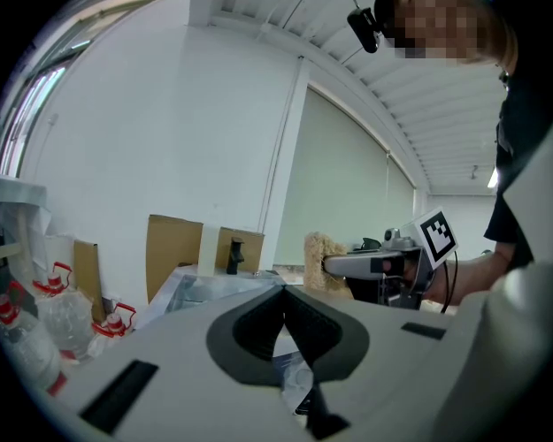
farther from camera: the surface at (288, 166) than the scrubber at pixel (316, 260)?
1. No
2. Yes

2. Yes

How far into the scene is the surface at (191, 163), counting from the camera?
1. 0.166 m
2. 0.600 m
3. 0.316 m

2. 0.600 m

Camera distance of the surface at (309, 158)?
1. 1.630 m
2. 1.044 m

2. 1.044 m

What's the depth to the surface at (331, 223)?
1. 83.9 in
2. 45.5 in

2. 45.5 in

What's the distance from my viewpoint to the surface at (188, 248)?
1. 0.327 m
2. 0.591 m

2. 0.591 m

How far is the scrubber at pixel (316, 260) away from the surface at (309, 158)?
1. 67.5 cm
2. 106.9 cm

2. 106.9 cm

